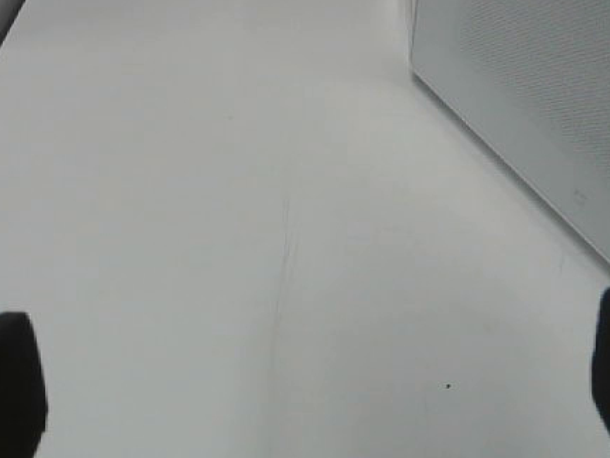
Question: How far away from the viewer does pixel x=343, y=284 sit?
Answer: 0.421 meters

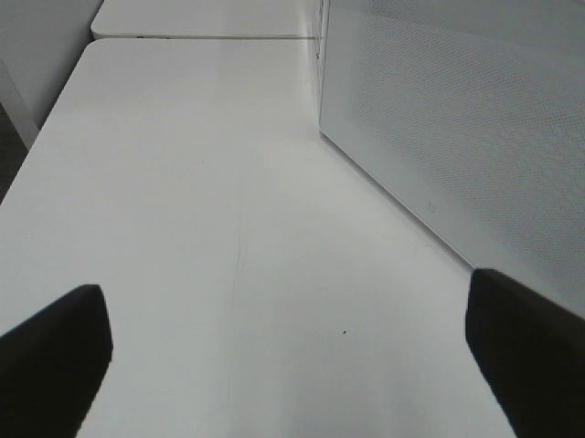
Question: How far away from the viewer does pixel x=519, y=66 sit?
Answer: 0.300 meters

